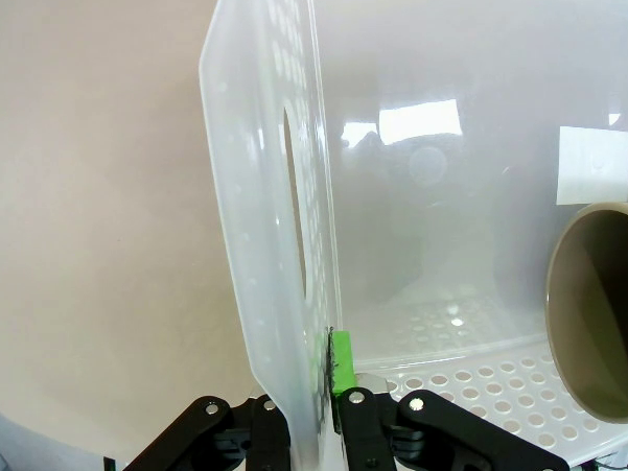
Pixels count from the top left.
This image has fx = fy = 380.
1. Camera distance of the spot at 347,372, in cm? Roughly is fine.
It's 11 cm away.
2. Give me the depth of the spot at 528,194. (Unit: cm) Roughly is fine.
Its depth is about 16 cm.
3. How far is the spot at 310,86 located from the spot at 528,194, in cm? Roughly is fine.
About 11 cm.
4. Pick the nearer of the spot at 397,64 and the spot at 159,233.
Closer: the spot at 397,64
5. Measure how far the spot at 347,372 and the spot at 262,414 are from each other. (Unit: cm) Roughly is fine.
roughly 3 cm
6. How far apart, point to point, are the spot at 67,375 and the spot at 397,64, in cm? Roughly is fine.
Straight line: 31 cm.
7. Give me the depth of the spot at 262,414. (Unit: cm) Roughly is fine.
Close to 9 cm.
